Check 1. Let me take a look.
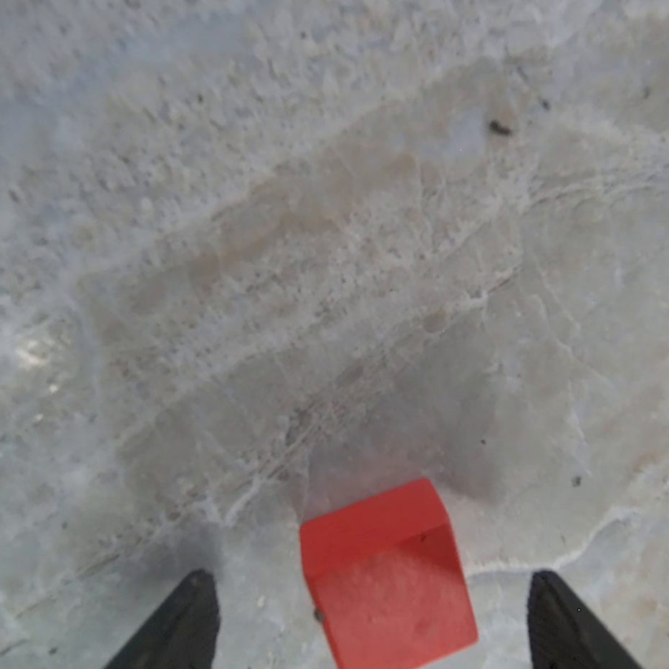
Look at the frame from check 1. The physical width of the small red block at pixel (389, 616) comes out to 2.9 cm.
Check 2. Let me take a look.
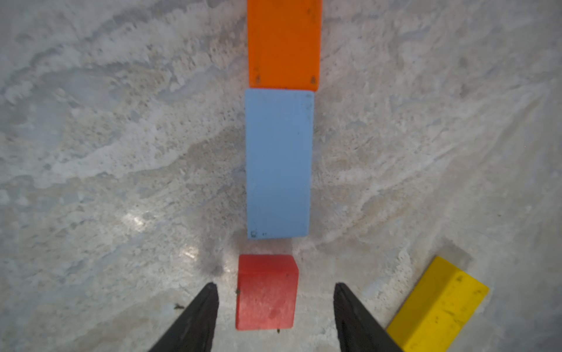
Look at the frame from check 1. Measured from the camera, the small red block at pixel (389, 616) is 9.5 cm away.
